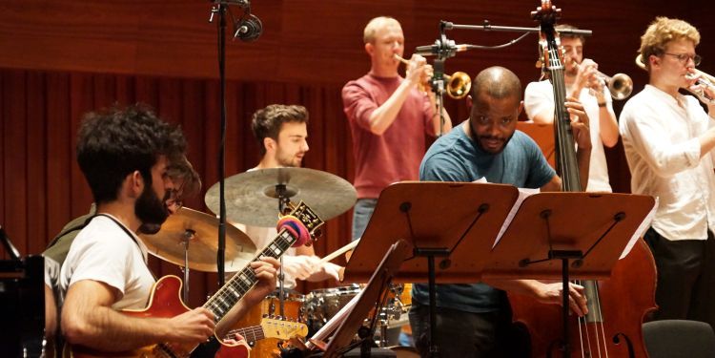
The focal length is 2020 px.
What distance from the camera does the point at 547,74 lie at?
9172 mm

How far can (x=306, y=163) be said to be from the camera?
52.1 ft

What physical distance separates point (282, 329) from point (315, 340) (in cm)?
232

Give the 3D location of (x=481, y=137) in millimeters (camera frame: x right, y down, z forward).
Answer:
(511, -168, 8312)

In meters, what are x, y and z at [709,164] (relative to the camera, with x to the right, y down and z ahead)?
(1.92, -0.08, 11.05)

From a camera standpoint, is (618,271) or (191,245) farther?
(191,245)

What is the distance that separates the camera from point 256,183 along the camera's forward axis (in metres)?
10.7

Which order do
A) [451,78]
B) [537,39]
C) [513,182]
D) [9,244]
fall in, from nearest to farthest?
[9,244]
[513,182]
[451,78]
[537,39]

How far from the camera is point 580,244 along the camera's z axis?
7.65m

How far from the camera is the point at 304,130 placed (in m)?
12.5

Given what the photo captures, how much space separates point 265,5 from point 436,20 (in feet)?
5.42

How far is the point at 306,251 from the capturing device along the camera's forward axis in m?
12.1

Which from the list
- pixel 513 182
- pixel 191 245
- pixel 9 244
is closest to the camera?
pixel 9 244

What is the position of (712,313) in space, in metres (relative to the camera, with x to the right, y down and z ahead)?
(1.85, 0.70, 10.55)

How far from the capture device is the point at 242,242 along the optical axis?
10.2 meters

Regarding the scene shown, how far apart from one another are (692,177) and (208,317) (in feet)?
15.6

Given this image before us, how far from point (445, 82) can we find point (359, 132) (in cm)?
85

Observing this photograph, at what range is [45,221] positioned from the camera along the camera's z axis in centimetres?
1438

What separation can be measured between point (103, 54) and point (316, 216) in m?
6.14

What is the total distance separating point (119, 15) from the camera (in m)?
14.5

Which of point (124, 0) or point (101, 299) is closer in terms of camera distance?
point (101, 299)

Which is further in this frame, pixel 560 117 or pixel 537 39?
pixel 537 39

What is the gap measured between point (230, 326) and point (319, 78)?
8078mm
